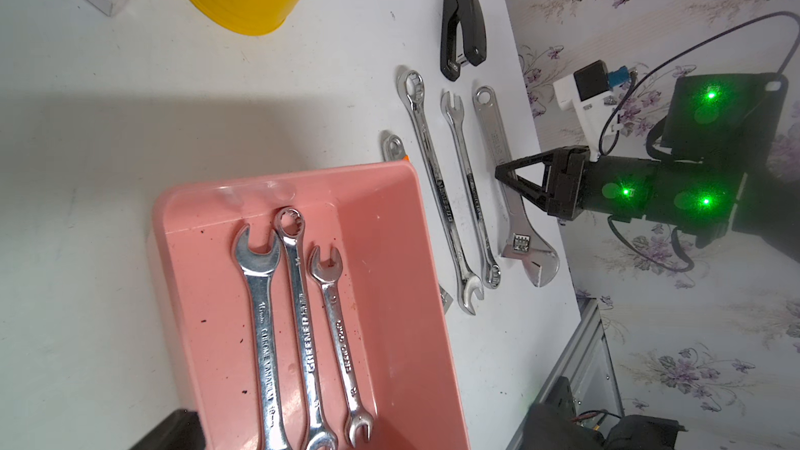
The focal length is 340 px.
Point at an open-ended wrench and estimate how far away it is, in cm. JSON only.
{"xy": [319, 438], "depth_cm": 24.7}
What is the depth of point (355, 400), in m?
0.27
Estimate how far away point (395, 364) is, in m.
0.27
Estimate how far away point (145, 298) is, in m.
0.20
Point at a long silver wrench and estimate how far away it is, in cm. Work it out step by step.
Pixel: (451, 107)
Endpoints: (448, 91), (493, 288)
Size in pixels = √((493 - 448)² + (288 - 91)²) = 202 px
Real size ≈ 23.5 cm
Distance = focal length · real size / size in pixels = 340 · 23.5 / 202 = 39.6 cm
